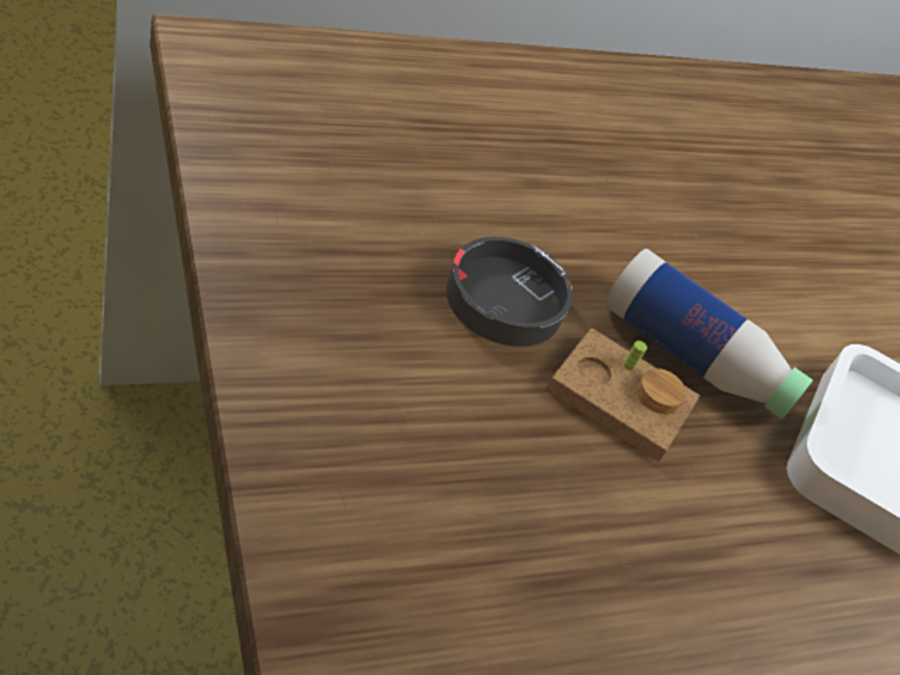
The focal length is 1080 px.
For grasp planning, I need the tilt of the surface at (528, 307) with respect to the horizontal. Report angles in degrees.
0
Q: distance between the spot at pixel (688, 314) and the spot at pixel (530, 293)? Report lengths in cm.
10
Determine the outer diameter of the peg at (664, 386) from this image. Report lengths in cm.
3
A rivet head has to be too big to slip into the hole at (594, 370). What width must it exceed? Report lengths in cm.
2
